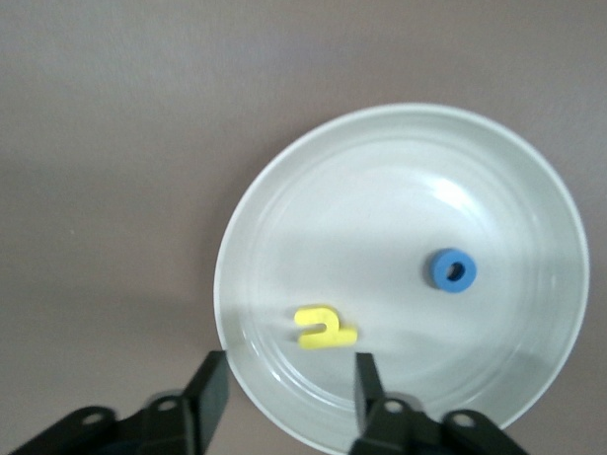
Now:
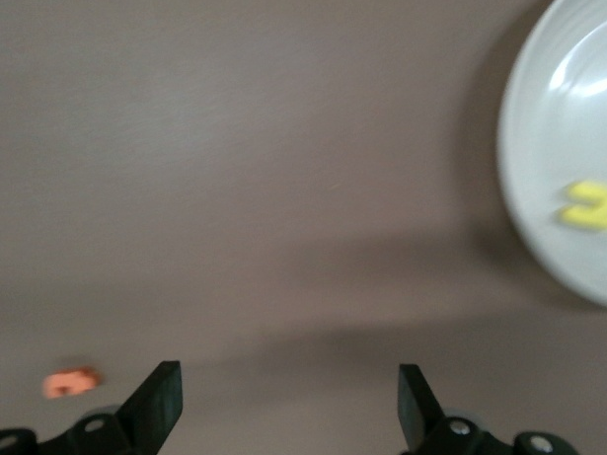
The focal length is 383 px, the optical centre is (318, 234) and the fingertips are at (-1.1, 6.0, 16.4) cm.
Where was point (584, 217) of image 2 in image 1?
[319, 339]
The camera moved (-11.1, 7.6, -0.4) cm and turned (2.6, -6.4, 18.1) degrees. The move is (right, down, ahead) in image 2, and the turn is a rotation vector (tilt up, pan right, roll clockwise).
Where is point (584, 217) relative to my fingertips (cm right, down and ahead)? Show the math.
Match in image 1: (319, 339)
Lens distortion: small
Without the rotation = (319, 339) rotated by (-2.6, 6.4, -18.1) degrees = (398, 347)
Disparity in x = 398 − 584 = -186 px
Pixels from centre = 398 − 318 = 80 px
Depth = (focal length × move right − pixels from centre × move ahead) ÷ disparity = (383 × (-11.1) − 80 × (-0.4)) ÷ (-186) = (-4251.3 − (-32)) ÷ (-186) = -4219.3 ÷ (-186) = 22.7 cm
Right of the camera ≈ 16.0 cm
Down from the camera ≈ -1.0 cm
From the fingertips = (right, down, depth) − fingertips = (16.0, -1.0, 22.7) − (-1.1, 6.0, 16.4) = (17.1, -7.0, 6.3) cm
Between the fingers? no
